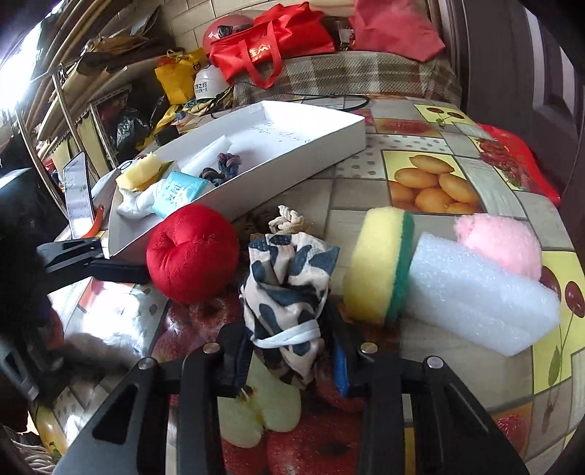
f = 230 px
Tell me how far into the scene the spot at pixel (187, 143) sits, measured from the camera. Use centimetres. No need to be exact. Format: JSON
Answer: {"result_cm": 34}
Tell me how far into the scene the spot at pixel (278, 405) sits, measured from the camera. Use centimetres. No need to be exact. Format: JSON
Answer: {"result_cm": 10}
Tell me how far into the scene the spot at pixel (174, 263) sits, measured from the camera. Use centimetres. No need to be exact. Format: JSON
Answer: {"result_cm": 12}
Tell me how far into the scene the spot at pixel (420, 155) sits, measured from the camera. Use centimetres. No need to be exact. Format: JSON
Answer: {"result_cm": 23}
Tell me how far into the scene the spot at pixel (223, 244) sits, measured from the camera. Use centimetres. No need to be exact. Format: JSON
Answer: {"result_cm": 13}
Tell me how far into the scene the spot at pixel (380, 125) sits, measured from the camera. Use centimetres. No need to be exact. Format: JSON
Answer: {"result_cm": 30}
